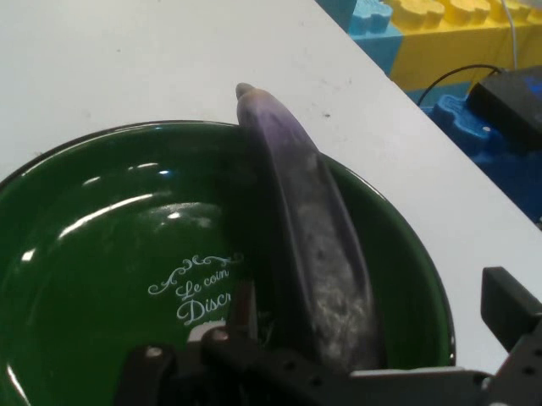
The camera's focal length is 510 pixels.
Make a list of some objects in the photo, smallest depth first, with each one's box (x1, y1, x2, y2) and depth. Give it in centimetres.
purple eggplant: [236, 84, 385, 373], 21.5 cm
green bowl: [0, 122, 455, 406], 26.5 cm
black box: [467, 66, 542, 150], 80.7 cm
blue toy block: [423, 96, 542, 222], 85.4 cm
yellow toy block: [385, 0, 542, 91], 116.0 cm

